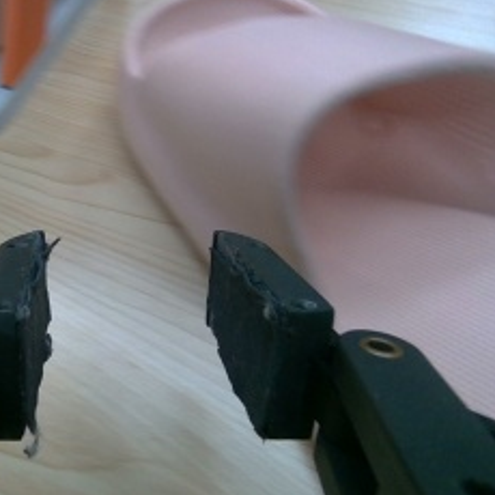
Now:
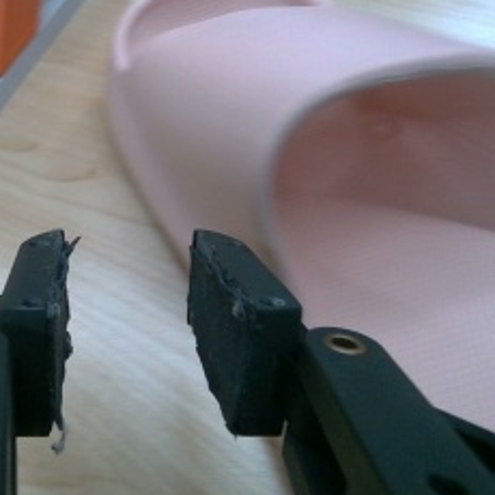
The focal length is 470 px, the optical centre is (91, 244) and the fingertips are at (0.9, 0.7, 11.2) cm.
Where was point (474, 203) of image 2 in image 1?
[467, 190]
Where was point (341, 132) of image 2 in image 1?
[342, 130]
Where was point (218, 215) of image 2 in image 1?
[241, 213]
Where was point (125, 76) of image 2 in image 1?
[138, 83]
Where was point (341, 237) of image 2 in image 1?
[348, 226]
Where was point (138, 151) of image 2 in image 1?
[155, 153]
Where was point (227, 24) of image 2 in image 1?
[236, 33]
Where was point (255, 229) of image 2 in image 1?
[279, 229]
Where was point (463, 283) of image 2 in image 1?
[463, 263]
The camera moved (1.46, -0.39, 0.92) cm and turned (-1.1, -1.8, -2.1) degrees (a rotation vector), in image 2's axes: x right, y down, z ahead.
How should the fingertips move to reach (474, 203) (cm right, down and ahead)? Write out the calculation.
Match in image 1: (467, 190)
Lens distortion: small
Without the rotation = (467, 190) rotated by (1.1, 1.8, 2.1) degrees = (495, 194)
Shift in x = 495 - 474 = 21 px
Pixels from centre = 495 - 91 = 404 px
Depth = (focal length × move right - pixels from centre × move ahead) / shift = (470 × 1.46 - 404 × 0.92) / 21 = (686.2 - 371.68) / 21 = 314.52 / 21 = 15.0 cm
Right of the camera ≈ 12.4 cm
Down from the camera ≈ -1.3 cm
Offset = (right, down, depth) - fingertips = (12.4, -1.3, 15.0) - (0.9, 0.7, 11.2) = (11.5, -2.0, 3.8) cm
Between the fingers? no
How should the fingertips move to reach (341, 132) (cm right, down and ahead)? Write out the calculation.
Match in image 1: (342, 130)
Lens distortion: small
Without the rotation = (342, 130) rotated by (1.1, 1.8, 2.1) degrees = (367, 128)
Shift in x = 367 - 341 = 26 px
Pixels from centre = 367 - 91 = 276 px
Depth = (focal length × move right - pixels from centre × move ahead) / shift = (470 × 1.46 - 276 × 0.92) / 26 = (686.2 - 253.92) / 26 = 432.28 / 26 = 16.6 cm
Right of the camera = (x - centre x) × depth / focal length = (341 - 91) × 16.6 / 470 = 8.8 cm
Down from the camera = (y - centre y) × depth / focal length = (132 - 244) × 16.6 / 470 = -4.0 cm
Offset = (right, down, depth) - fingertips = (8.8, -4.0, 16.6) - (0.9, 0.7, 11.2) = (7.9, -4.7, 5.4) cm
Between the fingers? no
